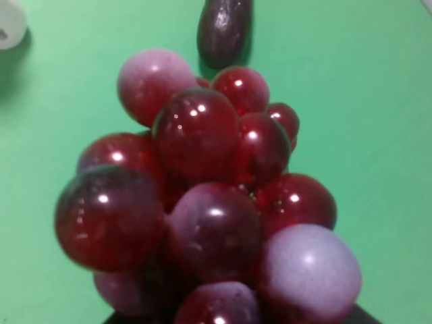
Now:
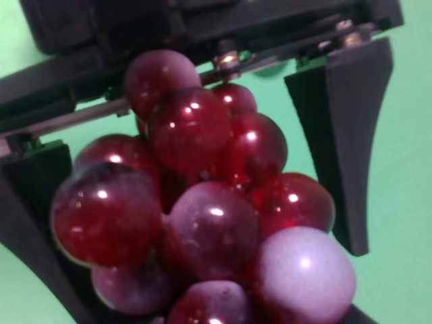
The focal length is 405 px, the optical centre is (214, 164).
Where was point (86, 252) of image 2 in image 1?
on the gripper
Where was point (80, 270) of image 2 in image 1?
on the gripper
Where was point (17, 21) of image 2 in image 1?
out of view
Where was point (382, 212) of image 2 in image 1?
[359, 210]
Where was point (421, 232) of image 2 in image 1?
[402, 226]
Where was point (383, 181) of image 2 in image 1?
[357, 178]
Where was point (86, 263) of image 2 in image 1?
on the gripper
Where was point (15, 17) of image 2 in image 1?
out of view
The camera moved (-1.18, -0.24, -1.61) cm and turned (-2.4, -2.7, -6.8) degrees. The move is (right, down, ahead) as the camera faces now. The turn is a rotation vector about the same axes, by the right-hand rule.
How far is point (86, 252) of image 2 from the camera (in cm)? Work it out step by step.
In image 1: it moves with the camera, so can't triangulate
Estimated depth ≈ 8.9 cm
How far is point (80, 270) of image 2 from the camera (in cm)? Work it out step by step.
In image 1: it moves with the camera, so can't triangulate
Estimated depth ≈ 11.0 cm
